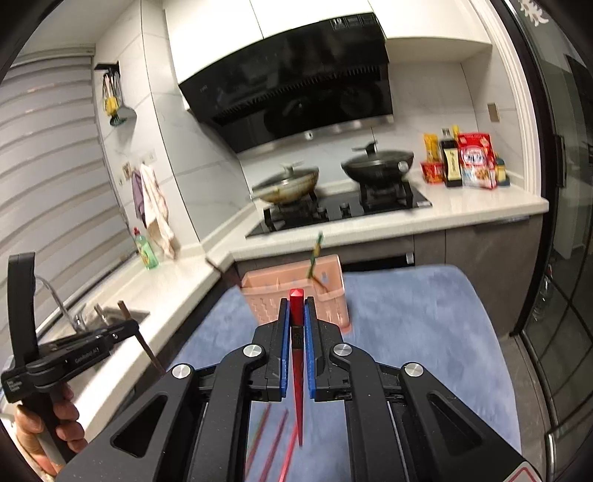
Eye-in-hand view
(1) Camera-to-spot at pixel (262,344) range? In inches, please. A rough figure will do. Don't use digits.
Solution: Three inches
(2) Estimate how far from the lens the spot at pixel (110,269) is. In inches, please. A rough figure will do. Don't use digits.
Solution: Thirty-four inches
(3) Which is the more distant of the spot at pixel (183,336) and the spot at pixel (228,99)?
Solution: The spot at pixel (228,99)
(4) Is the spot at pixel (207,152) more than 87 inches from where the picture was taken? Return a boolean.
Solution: False
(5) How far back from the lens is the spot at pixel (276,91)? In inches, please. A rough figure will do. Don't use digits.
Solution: Thirty-three inches
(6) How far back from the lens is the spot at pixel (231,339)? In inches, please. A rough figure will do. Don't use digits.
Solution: Twenty inches
